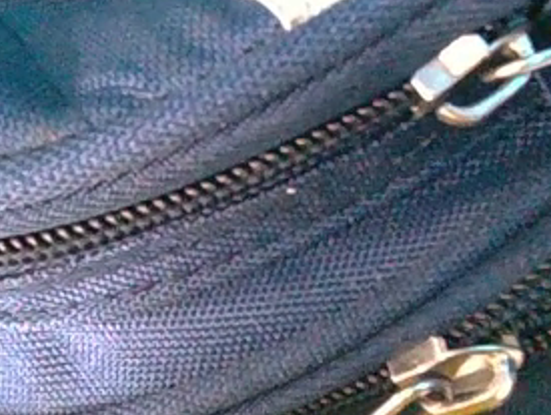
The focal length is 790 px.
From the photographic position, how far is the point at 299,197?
81 millimetres

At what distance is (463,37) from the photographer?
0.077 m

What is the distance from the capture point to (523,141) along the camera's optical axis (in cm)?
8.2

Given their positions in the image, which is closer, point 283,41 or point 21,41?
point 283,41

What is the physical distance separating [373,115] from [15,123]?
0.036m

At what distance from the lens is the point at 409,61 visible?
76 millimetres

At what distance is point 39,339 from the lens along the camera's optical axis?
0.292 ft

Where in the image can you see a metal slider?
[449,391]

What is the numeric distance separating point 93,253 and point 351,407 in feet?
0.110

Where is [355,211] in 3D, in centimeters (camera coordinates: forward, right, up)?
(8.3, 0.8, 0.0)

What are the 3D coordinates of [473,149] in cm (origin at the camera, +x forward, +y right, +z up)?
(8.1, 2.1, 0.6)

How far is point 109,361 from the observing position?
0.087 meters

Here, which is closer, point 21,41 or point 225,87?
point 225,87

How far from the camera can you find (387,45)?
0.247ft

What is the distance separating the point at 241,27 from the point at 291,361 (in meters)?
0.035

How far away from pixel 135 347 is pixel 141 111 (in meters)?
0.027

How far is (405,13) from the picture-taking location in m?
0.073
